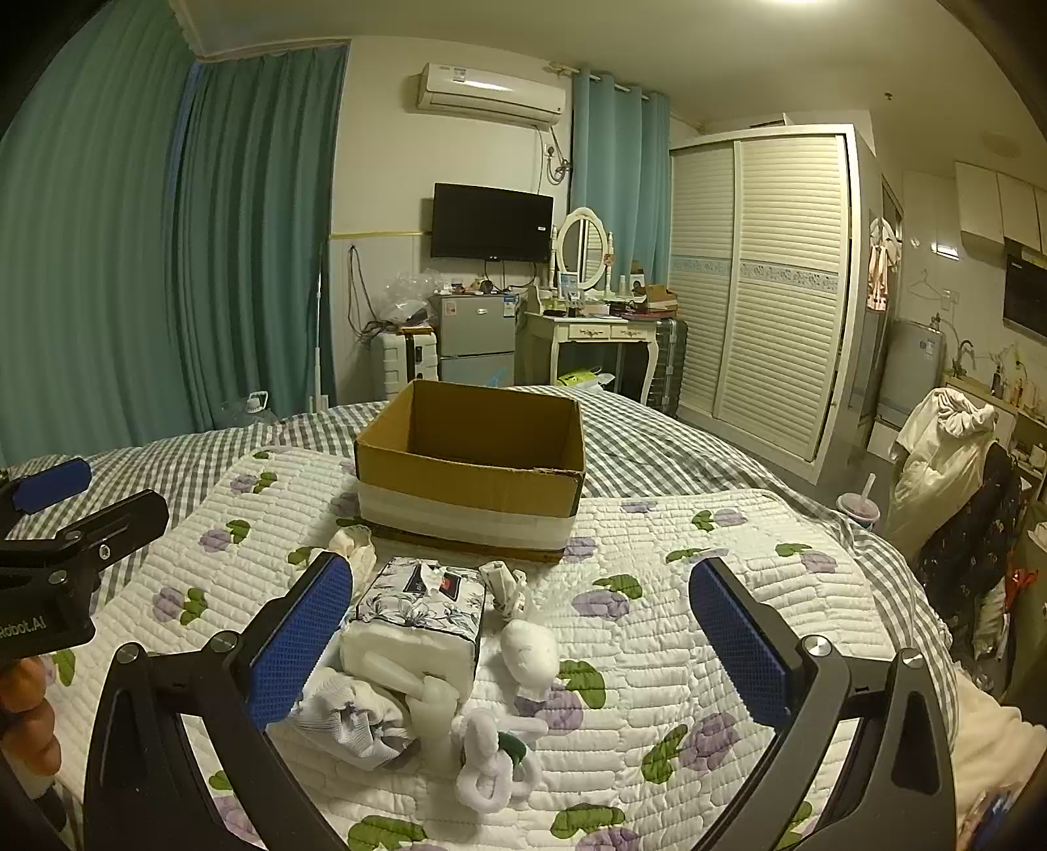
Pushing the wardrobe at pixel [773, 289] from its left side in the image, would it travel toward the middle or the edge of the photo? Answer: the edge
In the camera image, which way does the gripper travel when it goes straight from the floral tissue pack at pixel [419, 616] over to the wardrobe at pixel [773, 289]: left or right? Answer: right
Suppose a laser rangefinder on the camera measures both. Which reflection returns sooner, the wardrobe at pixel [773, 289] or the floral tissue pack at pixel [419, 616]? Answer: the floral tissue pack
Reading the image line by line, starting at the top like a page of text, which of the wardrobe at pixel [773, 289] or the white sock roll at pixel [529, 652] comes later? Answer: the white sock roll
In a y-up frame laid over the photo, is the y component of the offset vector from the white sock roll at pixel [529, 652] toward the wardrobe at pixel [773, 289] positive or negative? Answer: positive
